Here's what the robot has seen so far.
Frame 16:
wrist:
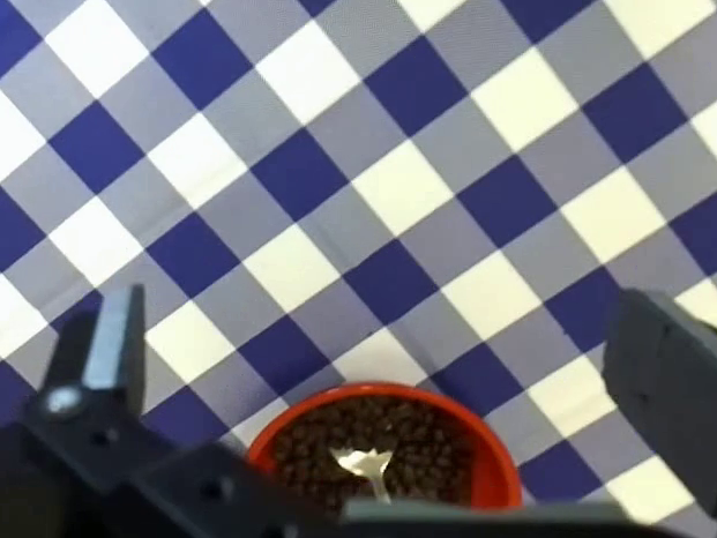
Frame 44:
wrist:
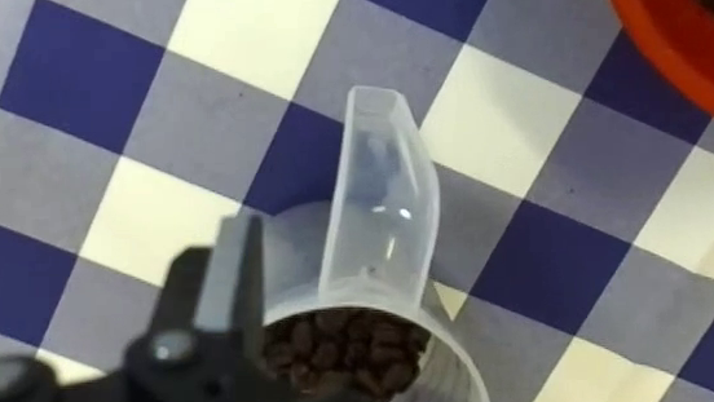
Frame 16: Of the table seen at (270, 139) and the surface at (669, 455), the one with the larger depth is the table seen at (270, 139).
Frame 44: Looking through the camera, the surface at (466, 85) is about 0.31 m away.
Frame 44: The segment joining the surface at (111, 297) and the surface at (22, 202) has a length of 0.05 m.
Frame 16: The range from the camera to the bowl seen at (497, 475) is 0.52 m.
